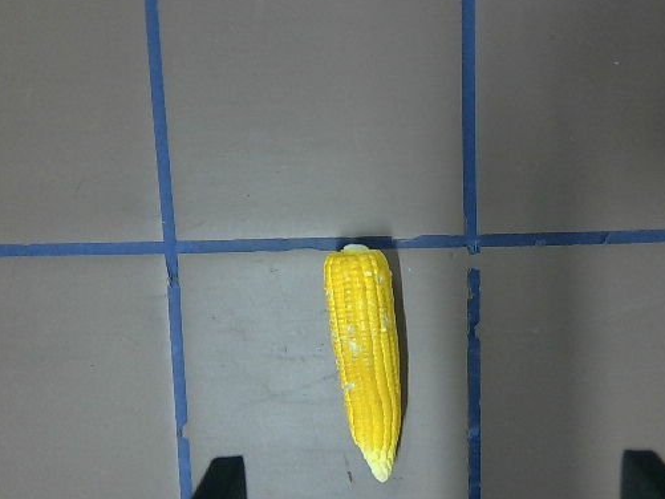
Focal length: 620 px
In which direction and by how much should the end effector translate sideways to align with the corn seen at x=364, y=358? Measure in inches. A rough figure will do.
Answer: 1 to the left
What is the forward (approach-axis) distance from the jaw tips to the corn seen at x=364, y=358? Measure in inches. A rough figure will do.
Answer: 11
